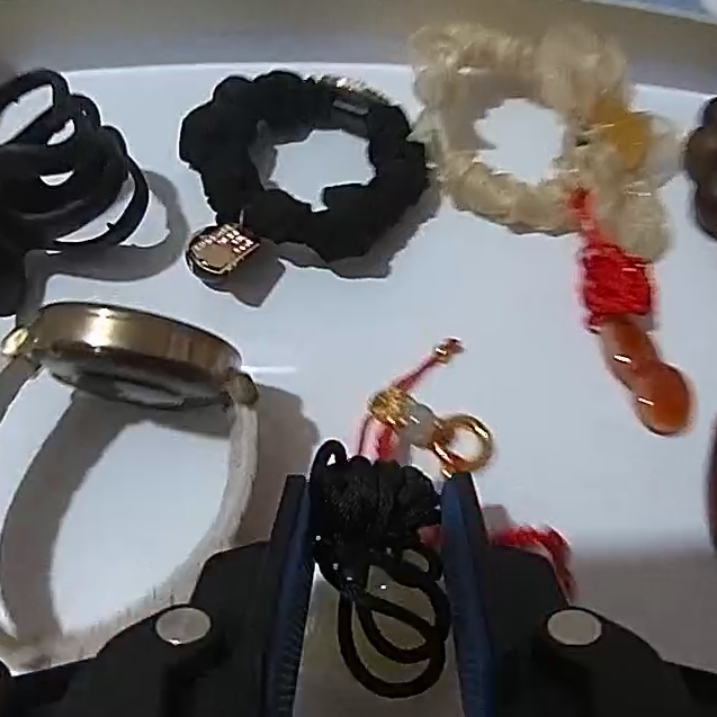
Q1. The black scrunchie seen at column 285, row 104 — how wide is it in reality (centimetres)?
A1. Something like 6.4 cm.

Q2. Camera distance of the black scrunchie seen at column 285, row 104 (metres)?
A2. Roughly 0.180 m from the viewpoint.

